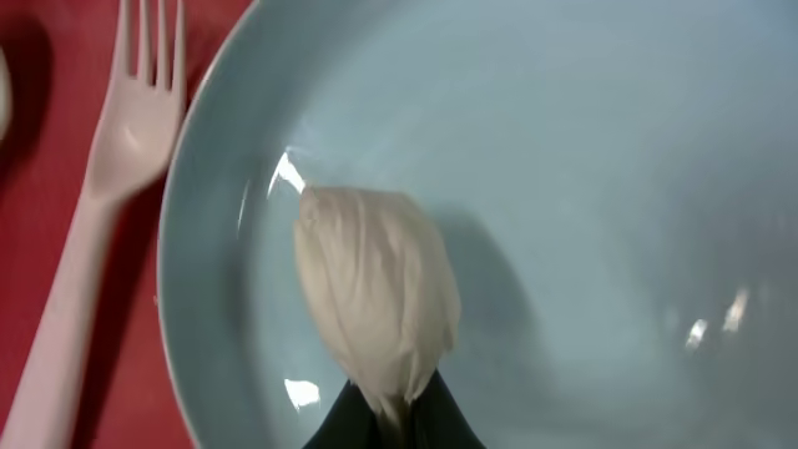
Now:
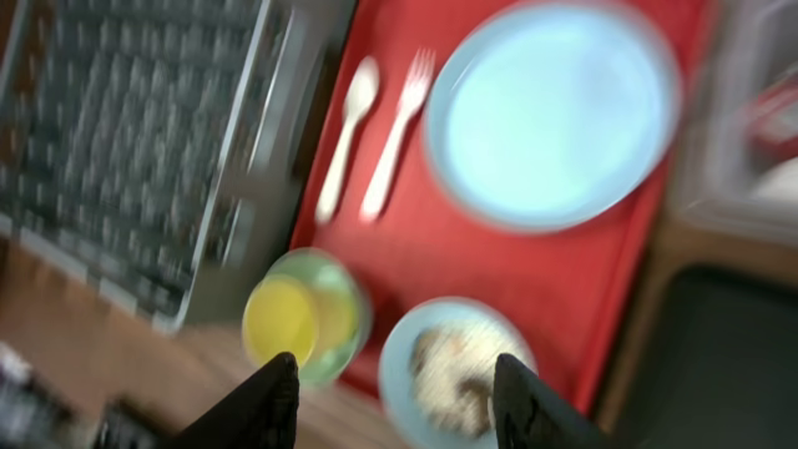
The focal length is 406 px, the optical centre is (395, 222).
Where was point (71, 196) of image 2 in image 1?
out of view
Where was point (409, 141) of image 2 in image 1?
[136, 268]
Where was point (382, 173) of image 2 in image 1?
[47, 368]
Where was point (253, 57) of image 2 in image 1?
out of view
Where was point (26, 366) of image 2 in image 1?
out of view
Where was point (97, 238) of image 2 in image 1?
out of view
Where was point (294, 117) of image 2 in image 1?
out of view
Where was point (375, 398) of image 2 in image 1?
out of view
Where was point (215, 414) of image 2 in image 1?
on the gripper
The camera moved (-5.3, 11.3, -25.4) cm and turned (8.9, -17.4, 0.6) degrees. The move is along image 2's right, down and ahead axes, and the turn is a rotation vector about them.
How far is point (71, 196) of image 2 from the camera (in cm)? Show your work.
In image 1: out of view, so can't triangulate
Depth ≈ 60.1 cm
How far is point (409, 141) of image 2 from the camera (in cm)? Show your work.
In image 1: (136, 268)
Lens distortion: small
Corrected for the turn = (136, 268) rotated by (-8.9, 17.4, -0.6) degrees = (281, 326)
Shift in y = 326 - 141 = 185 px
Pixels from centre = 326 - 222 = 104 px
Depth = (focal length * move down - pixels from centre * move ahead) / shift = (406 * 11.3 - 104 * (-25.4)) / 185 = (4587.8 - (-2641.6)) / 185 = 7229.4 / 185 = 39.1 cm
